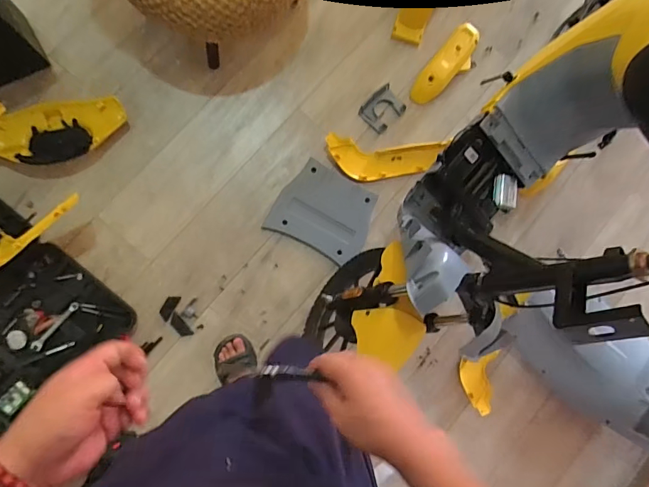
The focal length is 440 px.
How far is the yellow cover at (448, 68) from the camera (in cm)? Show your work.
Edge pixels: (478, 29), (416, 103)
Real size parallel to the image plane: about 30.4 cm
Apparent size = sqrt((478 - 416)^2 + (103 - 29)^2) = 97 px
Distance = focal length * real size / apparent size = 440 * 30.4 / 97 = 137.9 cm
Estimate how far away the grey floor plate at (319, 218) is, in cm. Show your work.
Edge pixels: (275, 200), (365, 245)
Real size parallel to the image plane: about 30.5 cm
Apparent size = sqrt((365 - 275)^2 + (245 - 200)^2) = 101 px
Distance = focal length * real size / apparent size = 440 * 30.5 / 101 = 132.9 cm
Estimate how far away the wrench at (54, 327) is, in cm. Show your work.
Edge pixels: (77, 302), (33, 349)
Real size parallel to the image plane: about 17.7 cm
Apparent size = sqrt((77 - 33)^2 + (349 - 302)^2) = 64 px
Distance = focal length * real size / apparent size = 440 * 17.7 / 64 = 121.7 cm
